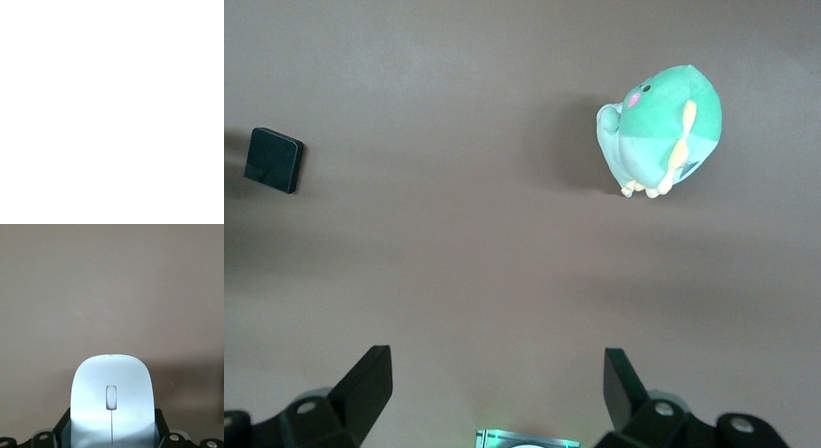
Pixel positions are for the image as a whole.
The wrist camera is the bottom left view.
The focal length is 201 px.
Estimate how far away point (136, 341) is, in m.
0.205
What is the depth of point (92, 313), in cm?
20.6
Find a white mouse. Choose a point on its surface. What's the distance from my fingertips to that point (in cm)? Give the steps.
Where the fingertips would meet: pixel (114, 418), depth ~ 16.4 cm
White mouse: pixel (110, 407), depth ~ 13.3 cm
Ahead = object depth - fingertip depth = 13.3 - 16.4 = -3.1 cm
Right of the fingertips ~ 0.0 cm
Down from the fingertips ~ -1.9 cm
Distance = sqrt(ahead**2 + right**2 + down**2) = sqrt((-3.1)**2 + 0.0**2 + (-1.9)**2) = 3.6 cm
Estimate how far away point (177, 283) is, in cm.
20.2
